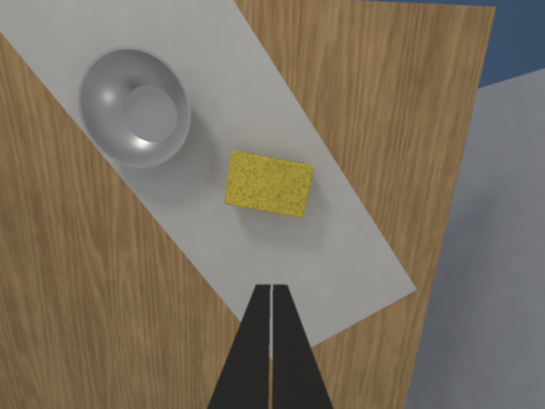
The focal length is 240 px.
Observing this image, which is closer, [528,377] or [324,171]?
[324,171]

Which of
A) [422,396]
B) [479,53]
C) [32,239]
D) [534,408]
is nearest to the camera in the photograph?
[479,53]

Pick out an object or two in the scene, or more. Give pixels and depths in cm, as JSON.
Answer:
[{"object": "bowl", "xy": [134, 106], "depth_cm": 29.7}, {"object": "sponge", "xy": [268, 184], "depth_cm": 27.9}]

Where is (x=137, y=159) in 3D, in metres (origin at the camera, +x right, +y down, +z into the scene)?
(-0.164, -0.054, 0.290)

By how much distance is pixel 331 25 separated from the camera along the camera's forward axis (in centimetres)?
27.5

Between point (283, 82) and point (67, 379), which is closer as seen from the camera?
point (283, 82)

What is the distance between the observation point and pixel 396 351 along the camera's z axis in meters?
0.372

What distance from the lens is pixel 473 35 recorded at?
0.273m

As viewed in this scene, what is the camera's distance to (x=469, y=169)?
2.047 feet

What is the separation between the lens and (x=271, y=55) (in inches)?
11.17

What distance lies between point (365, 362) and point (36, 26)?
0.638m

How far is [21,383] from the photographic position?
1.342 ft

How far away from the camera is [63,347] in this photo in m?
0.389

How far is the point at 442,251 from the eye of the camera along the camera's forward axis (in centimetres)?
70.6

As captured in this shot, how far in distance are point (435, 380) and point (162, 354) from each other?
2.565 ft

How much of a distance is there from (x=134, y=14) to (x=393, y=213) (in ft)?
1.322

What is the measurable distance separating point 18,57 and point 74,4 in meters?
0.098

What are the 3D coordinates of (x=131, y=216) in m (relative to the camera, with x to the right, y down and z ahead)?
(-0.198, 0.017, 0.335)
